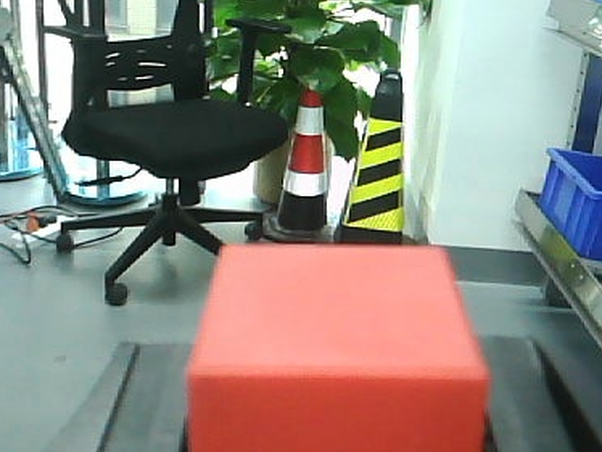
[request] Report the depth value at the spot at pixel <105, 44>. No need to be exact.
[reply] Around 224 cm.
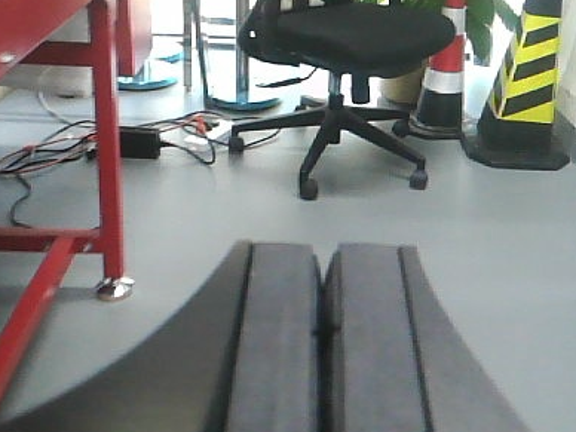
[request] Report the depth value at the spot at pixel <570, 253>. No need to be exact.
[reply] Around 189 cm.
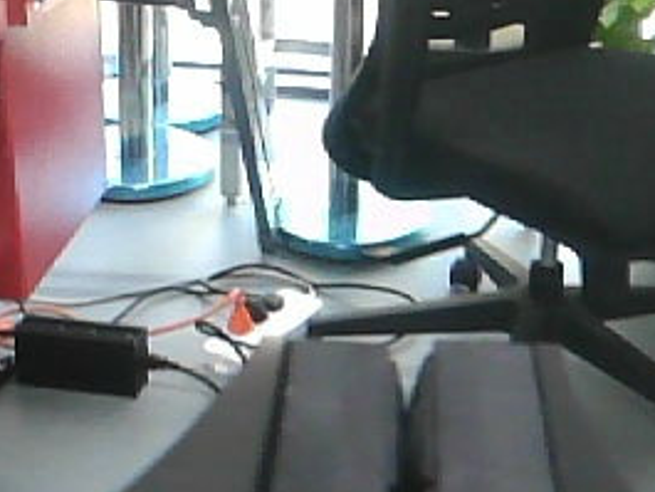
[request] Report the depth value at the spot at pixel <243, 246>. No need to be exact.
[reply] Around 215 cm.
